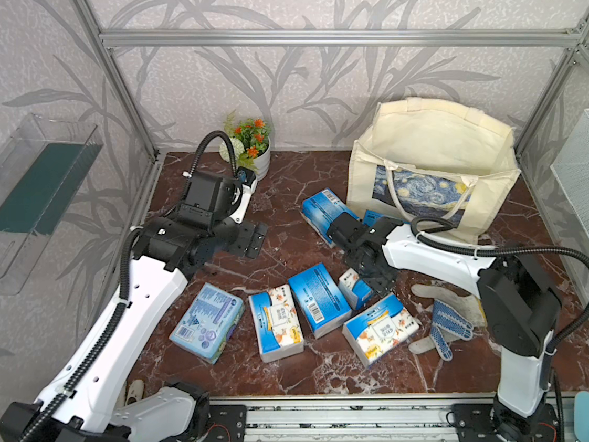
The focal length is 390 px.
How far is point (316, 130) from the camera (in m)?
1.22
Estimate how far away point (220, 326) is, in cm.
82.3
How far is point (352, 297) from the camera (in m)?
0.85
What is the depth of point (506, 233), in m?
1.04
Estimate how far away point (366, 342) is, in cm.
78.7
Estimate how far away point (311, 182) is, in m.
1.16
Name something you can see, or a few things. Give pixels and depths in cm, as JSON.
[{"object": "orange floral tissue pack", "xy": [376, 329], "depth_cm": 80.1}]
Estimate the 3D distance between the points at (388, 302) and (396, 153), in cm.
40.1
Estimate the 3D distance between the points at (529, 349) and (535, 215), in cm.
69.0
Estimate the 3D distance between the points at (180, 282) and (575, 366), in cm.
84.5
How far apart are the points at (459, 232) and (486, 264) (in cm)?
47.6
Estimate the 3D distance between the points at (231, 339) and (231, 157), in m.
0.44
